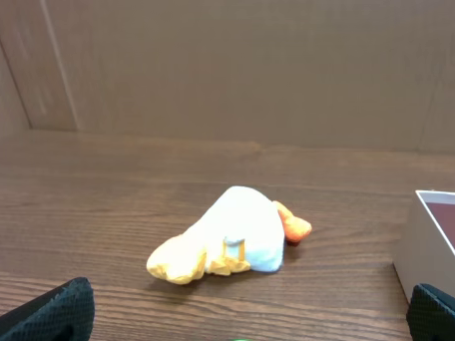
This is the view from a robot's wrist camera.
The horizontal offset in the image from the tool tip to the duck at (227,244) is 2 centimetres to the left.
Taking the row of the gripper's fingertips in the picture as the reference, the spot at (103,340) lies below it.
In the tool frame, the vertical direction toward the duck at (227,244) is down.
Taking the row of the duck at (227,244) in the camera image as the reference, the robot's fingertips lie below it.
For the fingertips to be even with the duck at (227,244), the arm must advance 17 centimetres.
